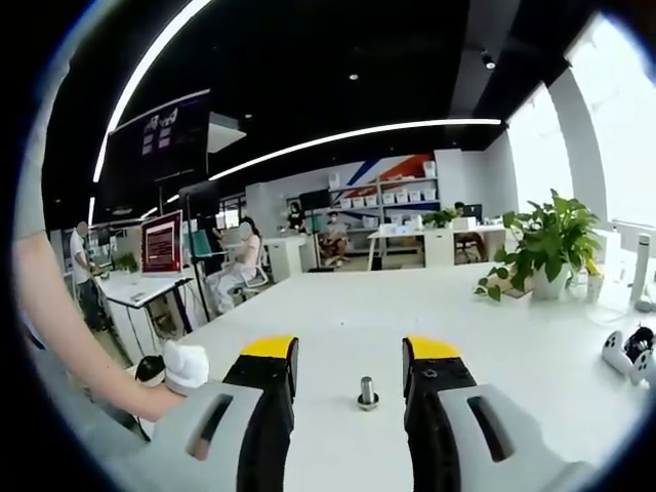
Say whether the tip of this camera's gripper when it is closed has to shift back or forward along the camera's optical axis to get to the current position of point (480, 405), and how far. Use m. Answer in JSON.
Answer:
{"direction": "back", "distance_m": 0.085}

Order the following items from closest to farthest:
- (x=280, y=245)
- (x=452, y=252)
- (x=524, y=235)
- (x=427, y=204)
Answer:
(x=524, y=235)
(x=452, y=252)
(x=280, y=245)
(x=427, y=204)

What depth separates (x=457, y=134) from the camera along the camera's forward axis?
455.4 cm

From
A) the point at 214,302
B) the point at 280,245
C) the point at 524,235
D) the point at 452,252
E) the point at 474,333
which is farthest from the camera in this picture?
the point at 280,245

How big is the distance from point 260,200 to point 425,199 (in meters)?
4.559

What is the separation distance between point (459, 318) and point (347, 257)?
4.806 metres

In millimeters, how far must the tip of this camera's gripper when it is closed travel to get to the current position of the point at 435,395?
77

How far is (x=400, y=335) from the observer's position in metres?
0.514

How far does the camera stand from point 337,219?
562.5cm

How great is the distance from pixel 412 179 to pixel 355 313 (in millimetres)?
5107

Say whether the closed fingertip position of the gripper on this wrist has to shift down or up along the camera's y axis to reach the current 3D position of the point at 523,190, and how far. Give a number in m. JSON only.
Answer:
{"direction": "up", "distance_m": 1.087}

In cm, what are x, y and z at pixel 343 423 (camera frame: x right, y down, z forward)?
(0.0, 28.7, 25.7)

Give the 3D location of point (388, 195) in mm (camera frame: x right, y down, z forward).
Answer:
(1145, -1221, 5322)

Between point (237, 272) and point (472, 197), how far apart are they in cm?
531.4

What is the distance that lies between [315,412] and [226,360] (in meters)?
0.292

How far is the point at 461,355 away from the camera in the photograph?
378 millimetres

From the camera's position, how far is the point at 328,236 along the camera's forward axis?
5.157 meters

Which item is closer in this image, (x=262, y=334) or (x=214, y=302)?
(x=262, y=334)

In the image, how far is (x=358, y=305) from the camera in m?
0.748

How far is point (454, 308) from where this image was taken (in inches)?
23.82

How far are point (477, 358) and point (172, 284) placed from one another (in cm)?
89.7

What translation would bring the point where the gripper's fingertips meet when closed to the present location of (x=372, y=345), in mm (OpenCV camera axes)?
(59, 195, 358)

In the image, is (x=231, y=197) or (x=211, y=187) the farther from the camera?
(x=231, y=197)

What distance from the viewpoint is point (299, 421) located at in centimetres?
26.2

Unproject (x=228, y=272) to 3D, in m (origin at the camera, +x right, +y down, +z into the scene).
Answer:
(-1.368, 0.339, 2.293)

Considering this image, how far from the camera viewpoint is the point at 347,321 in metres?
0.636

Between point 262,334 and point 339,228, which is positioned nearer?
point 262,334
